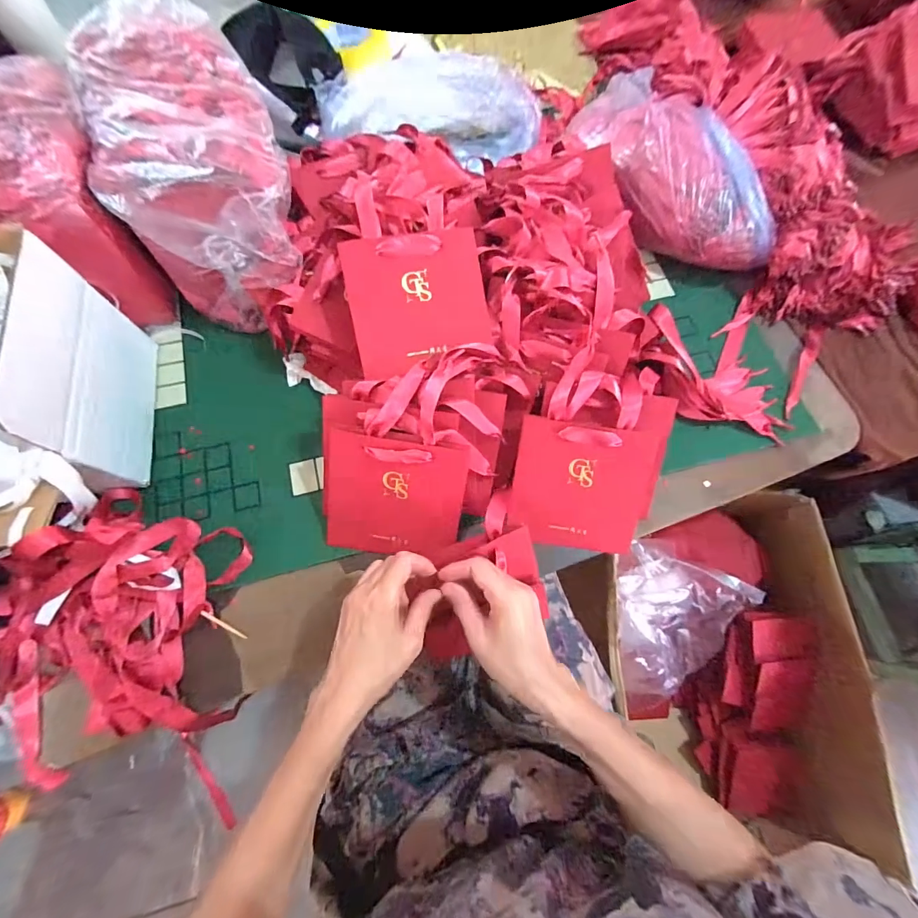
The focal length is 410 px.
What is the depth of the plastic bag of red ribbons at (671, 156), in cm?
54.8
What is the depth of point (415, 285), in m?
0.419
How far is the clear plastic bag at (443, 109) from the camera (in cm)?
59.0
